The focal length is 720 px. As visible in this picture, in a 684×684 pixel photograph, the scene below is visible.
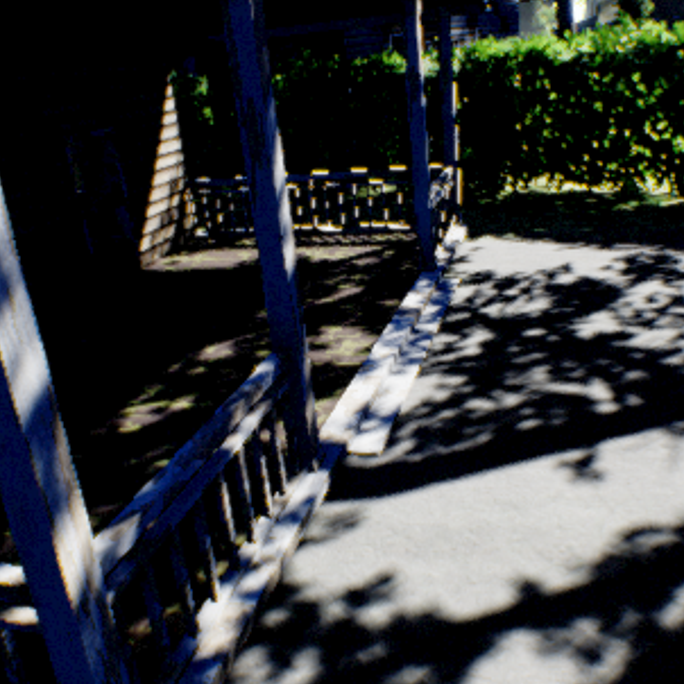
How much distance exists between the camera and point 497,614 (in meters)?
4.14

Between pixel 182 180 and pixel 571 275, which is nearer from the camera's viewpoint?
pixel 571 275

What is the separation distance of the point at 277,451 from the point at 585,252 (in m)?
7.15

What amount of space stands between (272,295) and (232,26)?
1.72 meters

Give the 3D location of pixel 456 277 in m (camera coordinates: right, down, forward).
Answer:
(1.60, -0.91, 10.03)

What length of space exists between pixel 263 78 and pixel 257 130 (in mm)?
316

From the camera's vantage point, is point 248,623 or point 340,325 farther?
point 340,325

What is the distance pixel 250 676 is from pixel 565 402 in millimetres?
3659

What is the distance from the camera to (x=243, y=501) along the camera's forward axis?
449 cm

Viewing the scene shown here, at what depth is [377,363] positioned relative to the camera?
710 centimetres

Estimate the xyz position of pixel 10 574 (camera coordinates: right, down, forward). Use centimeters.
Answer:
(-135, 94, 303)

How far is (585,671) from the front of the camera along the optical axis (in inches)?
146

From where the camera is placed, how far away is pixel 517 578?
4391 mm

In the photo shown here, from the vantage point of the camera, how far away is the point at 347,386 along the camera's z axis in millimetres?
6887

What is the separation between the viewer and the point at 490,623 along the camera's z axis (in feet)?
13.4

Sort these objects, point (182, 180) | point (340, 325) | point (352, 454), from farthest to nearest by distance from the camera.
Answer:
point (182, 180)
point (340, 325)
point (352, 454)

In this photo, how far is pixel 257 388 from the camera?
14.8 ft

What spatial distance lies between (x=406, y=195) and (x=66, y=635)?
1398 centimetres

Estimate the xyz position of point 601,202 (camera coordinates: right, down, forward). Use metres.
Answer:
(4.86, -2.62, 13.36)

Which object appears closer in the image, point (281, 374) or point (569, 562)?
point (569, 562)

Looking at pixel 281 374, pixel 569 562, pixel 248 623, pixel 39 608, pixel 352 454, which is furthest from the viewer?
pixel 352 454

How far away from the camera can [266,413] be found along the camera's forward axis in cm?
469

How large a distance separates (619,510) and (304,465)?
7.23ft
